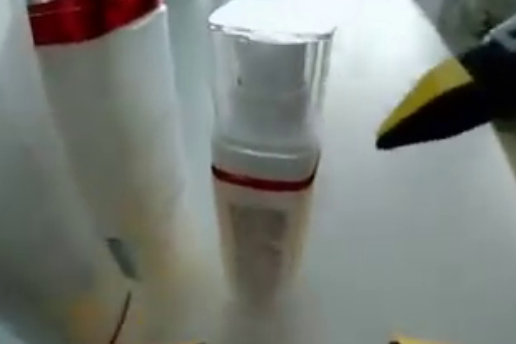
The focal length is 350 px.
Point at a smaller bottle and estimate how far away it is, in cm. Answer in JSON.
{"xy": [272, 52], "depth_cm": 6.8}
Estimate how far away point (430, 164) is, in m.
0.234
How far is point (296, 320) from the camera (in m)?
0.147
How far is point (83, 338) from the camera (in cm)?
8.3
